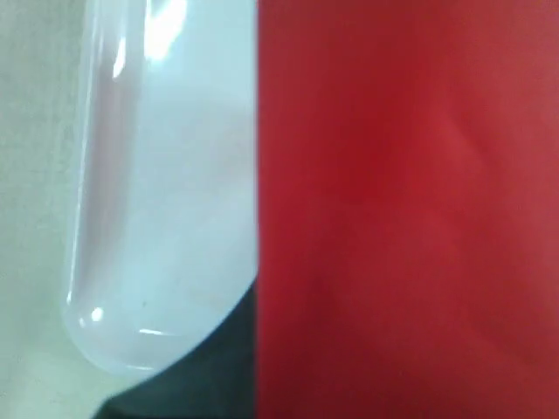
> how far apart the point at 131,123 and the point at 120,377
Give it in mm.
Around 112 mm.
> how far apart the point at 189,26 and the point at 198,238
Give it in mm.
Around 90 mm.
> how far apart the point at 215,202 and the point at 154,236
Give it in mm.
Around 30 mm.
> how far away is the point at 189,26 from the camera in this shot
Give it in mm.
Around 180 mm.
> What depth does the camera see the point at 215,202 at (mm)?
Around 187 mm.
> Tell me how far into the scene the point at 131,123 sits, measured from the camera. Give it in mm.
Around 181 mm.
